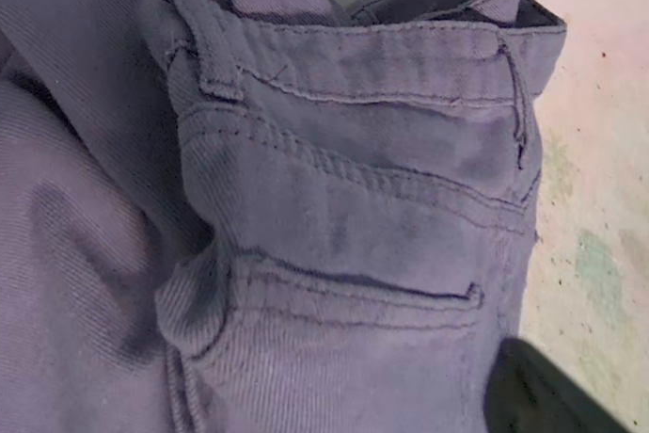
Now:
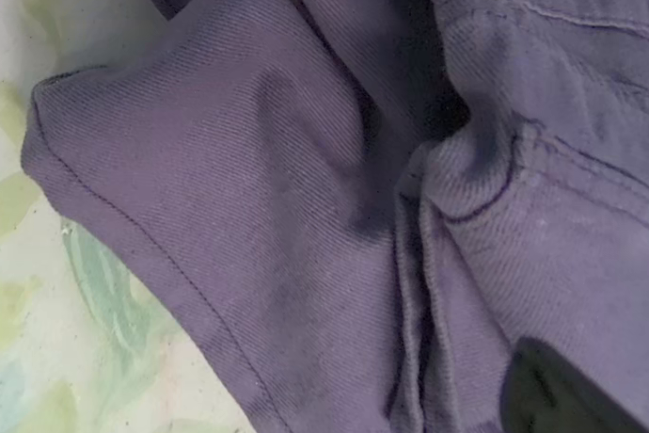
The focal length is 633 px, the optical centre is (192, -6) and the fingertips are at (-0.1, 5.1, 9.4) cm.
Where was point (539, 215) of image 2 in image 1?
[263, 349]
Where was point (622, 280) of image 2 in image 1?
[367, 387]
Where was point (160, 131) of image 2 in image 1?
out of view
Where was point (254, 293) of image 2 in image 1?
[46, 419]
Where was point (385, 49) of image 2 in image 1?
[148, 157]
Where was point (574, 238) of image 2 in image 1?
[305, 363]
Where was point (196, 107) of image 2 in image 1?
out of view
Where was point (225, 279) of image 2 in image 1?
[14, 408]
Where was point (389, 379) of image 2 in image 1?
out of view
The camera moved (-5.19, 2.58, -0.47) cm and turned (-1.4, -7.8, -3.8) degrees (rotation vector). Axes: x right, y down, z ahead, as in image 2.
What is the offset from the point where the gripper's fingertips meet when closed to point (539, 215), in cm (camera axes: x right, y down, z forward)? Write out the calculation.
Match in image 1: (263, 349)
Lens distortion: small
Without the rotation = (263, 349) rotated by (1.4, 7.8, 3.8) degrees = (327, 343)
Shift in x = 327 - 539 = -212 px
Pixels from centre = 327 - 192 = 135 px
Depth = (focal length * move right - pixels from centre * move ahead) / shift = (633 * (-5.19) - 135 * (-0.47)) / (-212) = (-3285.27 - (-63.45)) / (-212) = -3221.82 / (-212) = 15.2 cm
Right of the camera ~ 8.4 cm
Down from the camera ~ 4.9 cm
Offset = (right, down, depth) - fingertips = (8.4, 4.9, 15.2) - (-0.1, 5.1, 9.4) = (8.5, -0.2, 5.8) cm
Between the fingers? no
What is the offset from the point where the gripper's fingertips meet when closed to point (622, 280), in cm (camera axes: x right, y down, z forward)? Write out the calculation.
Match in image 1: (367, 387)
Lens distortion: small
Without the rotation = (367, 387) rotated by (1.4, 7.8, 3.8) degrees = (433, 397)
Shift in x = 433 - 622 = -189 px
Pixels from centre = 433 - 192 = 241 px
Depth = (focal length * move right - pixels from centre * move ahead) / shift = (633 * (-5.19) - 241 * (-0.47)) / (-189) = (-3285.27 - (-113.27)) / (-189) = -3172 / (-189) = 16.8 cm
Right of the camera ~ 11.5 cm
Down from the camera ~ 7.0 cm
Offset = (right, down, depth) - fingertips = (11.5, 7.0, 16.8) - (-0.1, 5.1, 9.4) = (11.6, 1.9, 7.4) cm
Between the fingers? no
